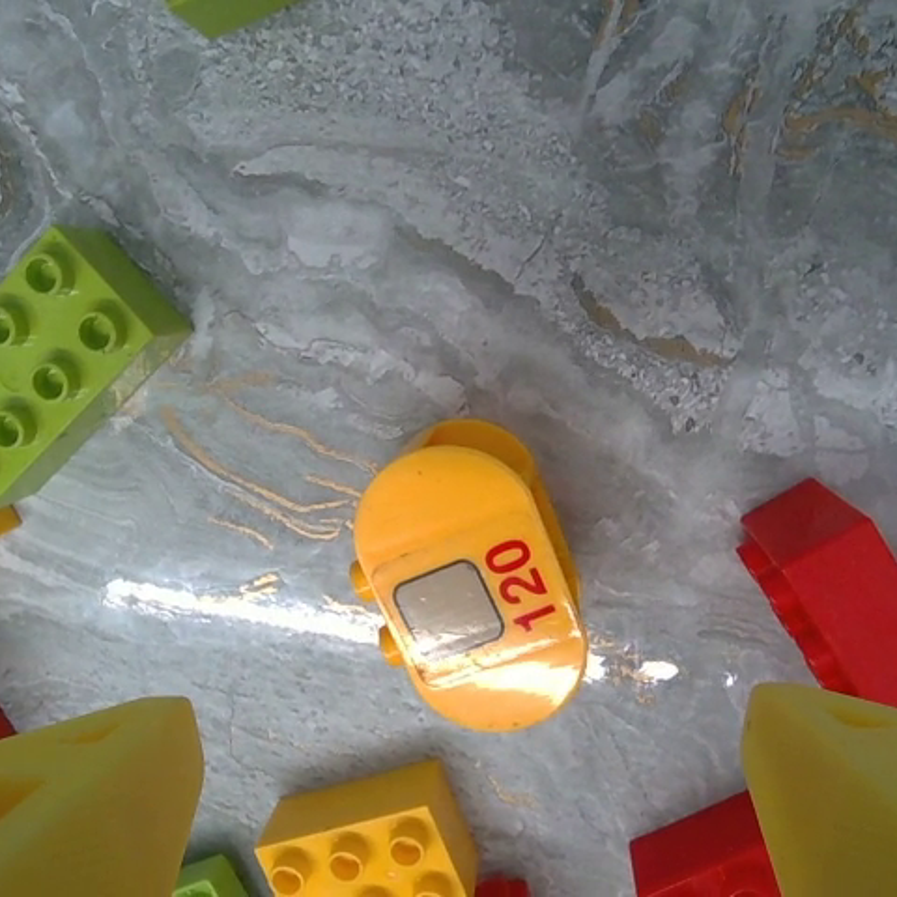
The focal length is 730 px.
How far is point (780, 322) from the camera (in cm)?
16.0
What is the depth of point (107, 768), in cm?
7.2
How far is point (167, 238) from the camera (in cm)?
17.0
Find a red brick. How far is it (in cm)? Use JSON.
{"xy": [864, 610], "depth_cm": 14.0}
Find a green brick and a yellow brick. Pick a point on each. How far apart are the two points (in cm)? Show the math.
Green brick: pixel (30, 365), depth ≈ 16.0 cm
Yellow brick: pixel (367, 841), depth ≈ 17.8 cm
Gap across the image ≈ 13.6 cm
Depth gap = 17.8 − 16.0 = 1.8 cm
Total distance = √(gap across the image² + depth gap²) = √(13.6² + 1.8²) = 13.7 cm
